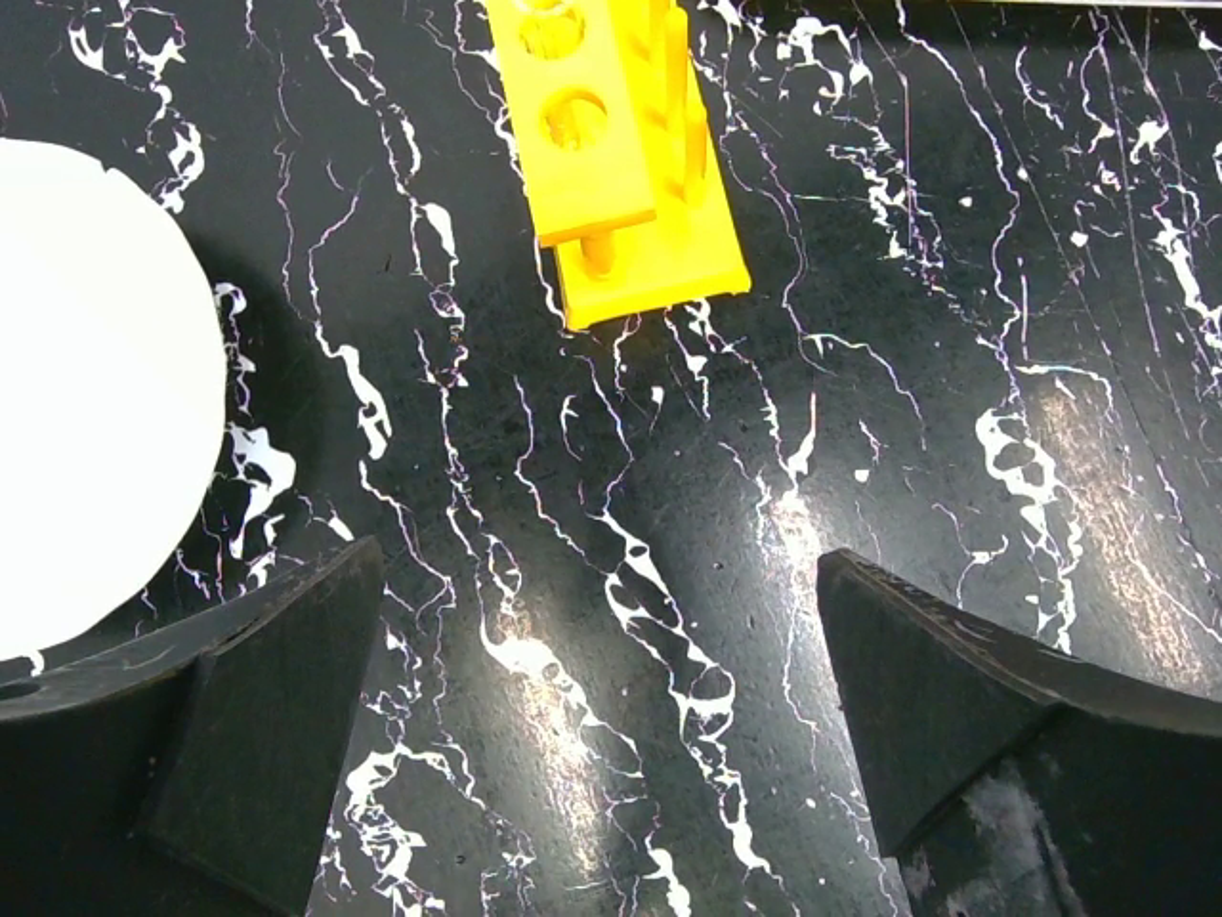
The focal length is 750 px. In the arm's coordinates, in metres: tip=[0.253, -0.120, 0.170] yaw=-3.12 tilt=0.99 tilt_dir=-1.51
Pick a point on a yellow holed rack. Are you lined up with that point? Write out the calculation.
Yellow holed rack: at (625, 191)
Going straight down, the gripper lands at: (630, 560)
Gap right in the picture ≈ 0.000 m
Gap up in the picture ≈ 0.112 m
Picture right, in the arm's axes = (cos(yaw), sin(yaw)) = (cos(-3.12), sin(-3.12)) = (-1.000, -0.022)
Picture up, in the arm's axes = (-sin(yaw), cos(yaw)) = (0.022, -1.000)
Move = gap right × picture right + gap up × picture up = 0.000 × (-1.000, -0.022) + 0.112 × (0.022, -1.000) = (0.002, -0.112) m
Goal = tip + move = (0.253, -0.120) + (0.002, -0.112) = (0.255, -0.232) m
Distance to move = √(0.002² + (-0.112)²) = 0.112 m
Lined up (within 0.02 m)? 0.112 ≥ 0.02, so no
